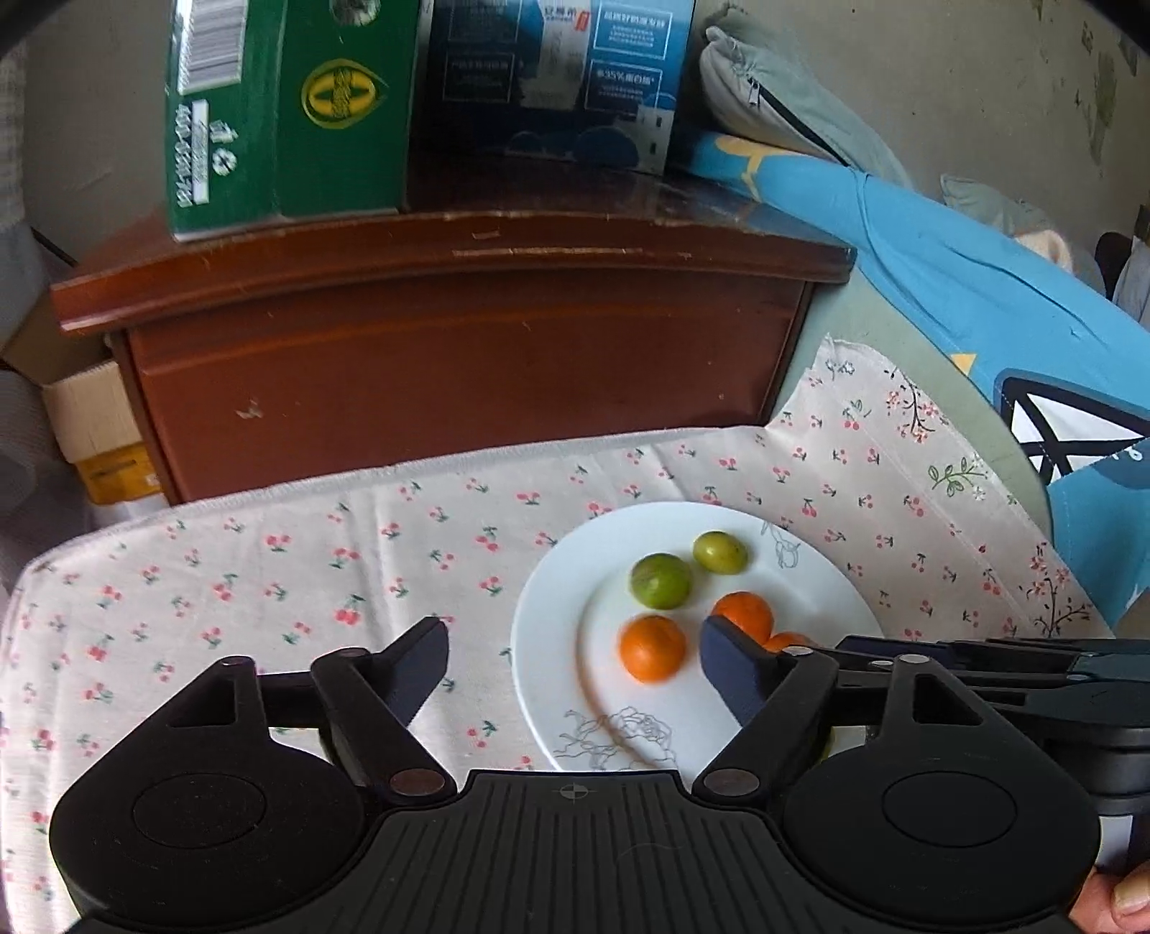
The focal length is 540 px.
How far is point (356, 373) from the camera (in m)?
0.266
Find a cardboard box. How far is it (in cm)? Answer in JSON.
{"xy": [289, 98], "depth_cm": 15.2}
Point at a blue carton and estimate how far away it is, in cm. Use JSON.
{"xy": [581, 82], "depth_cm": 37.5}
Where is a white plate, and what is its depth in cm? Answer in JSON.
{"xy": [593, 718], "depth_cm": 22.1}
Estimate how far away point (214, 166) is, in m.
0.157
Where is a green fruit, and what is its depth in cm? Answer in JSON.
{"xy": [660, 578], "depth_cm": 26.4}
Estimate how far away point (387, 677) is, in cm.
9.6
